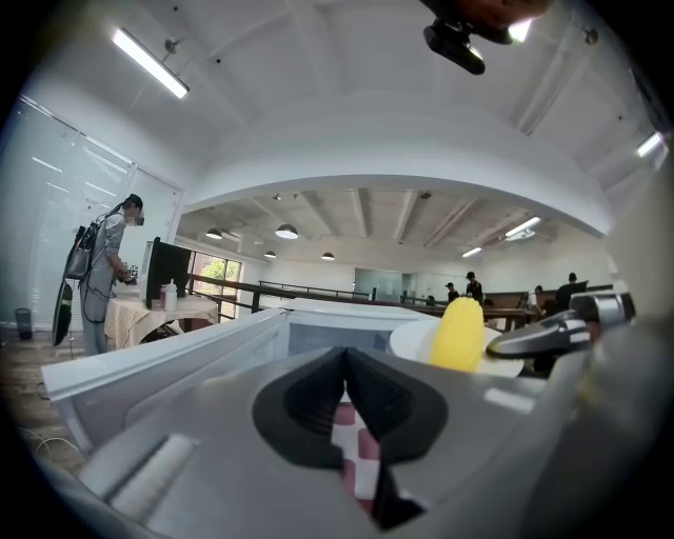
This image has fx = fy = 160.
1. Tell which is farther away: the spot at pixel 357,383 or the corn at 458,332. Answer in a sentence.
It would be the corn at 458,332.
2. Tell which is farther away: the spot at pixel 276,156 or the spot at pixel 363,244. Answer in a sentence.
It would be the spot at pixel 363,244.
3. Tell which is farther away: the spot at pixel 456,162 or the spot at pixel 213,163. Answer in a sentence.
It would be the spot at pixel 213,163.
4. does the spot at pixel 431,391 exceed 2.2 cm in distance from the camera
yes
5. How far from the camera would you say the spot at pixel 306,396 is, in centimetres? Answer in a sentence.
It's roughly 7 cm from the lens.
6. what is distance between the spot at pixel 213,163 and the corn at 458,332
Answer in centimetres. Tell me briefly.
327 cm
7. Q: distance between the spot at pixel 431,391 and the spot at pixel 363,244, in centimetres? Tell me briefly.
Looks like 449 cm.
